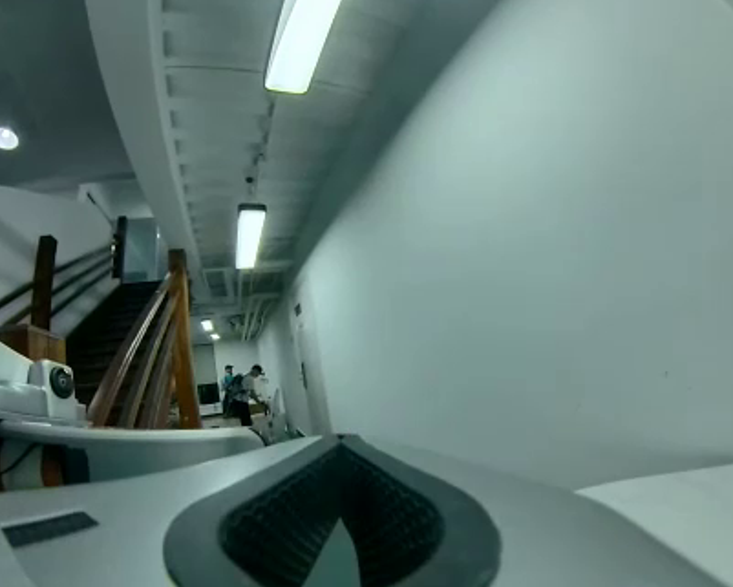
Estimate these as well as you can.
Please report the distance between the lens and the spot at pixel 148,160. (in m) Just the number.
1.224
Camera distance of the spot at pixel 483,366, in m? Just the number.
0.949
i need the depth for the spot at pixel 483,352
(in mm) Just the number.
950
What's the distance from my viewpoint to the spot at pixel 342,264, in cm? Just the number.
203.9
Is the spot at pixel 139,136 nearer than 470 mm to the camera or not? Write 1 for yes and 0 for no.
0
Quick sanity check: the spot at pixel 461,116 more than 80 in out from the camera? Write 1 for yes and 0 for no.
0
